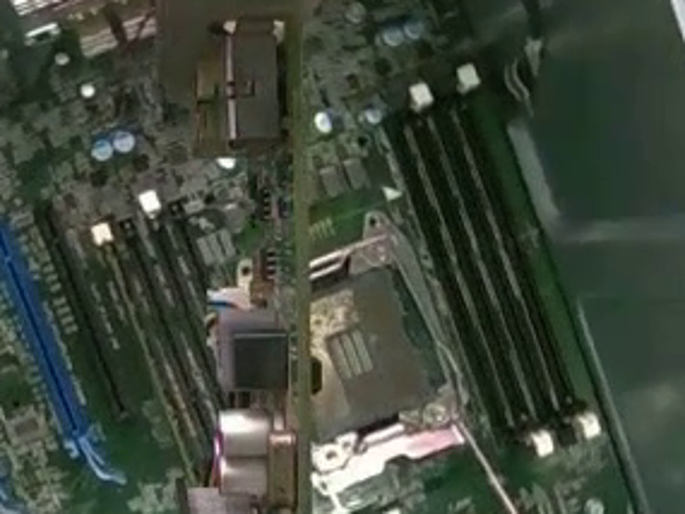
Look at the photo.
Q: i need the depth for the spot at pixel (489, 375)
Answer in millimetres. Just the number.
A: 401
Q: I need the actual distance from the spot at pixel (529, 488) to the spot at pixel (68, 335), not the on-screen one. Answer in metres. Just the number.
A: 0.202
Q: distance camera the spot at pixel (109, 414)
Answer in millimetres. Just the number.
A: 370
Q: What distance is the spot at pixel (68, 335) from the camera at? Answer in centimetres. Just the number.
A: 36.7
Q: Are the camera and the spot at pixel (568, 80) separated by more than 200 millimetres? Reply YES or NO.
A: YES
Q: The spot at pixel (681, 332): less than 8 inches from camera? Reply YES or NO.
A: NO
